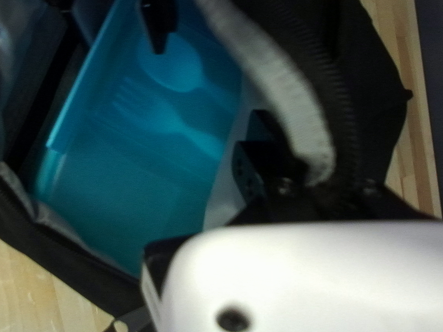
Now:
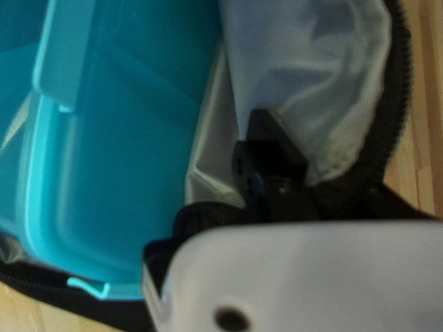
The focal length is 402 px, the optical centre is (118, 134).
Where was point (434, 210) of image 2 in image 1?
hidden
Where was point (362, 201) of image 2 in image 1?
on the gripper
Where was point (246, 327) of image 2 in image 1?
on the gripper
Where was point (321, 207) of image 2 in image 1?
on the gripper
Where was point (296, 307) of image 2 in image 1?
on the gripper
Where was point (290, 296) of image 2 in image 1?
on the gripper
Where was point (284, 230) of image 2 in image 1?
on the gripper
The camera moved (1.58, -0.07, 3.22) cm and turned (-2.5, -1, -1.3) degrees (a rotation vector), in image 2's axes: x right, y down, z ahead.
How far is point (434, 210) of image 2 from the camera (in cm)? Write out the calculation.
In image 1: hidden, so can't triangulate
Depth ≈ 49.1 cm
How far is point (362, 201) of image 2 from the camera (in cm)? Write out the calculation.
In image 1: it moves with the camera, so can't triangulate
Depth ≈ 11.0 cm
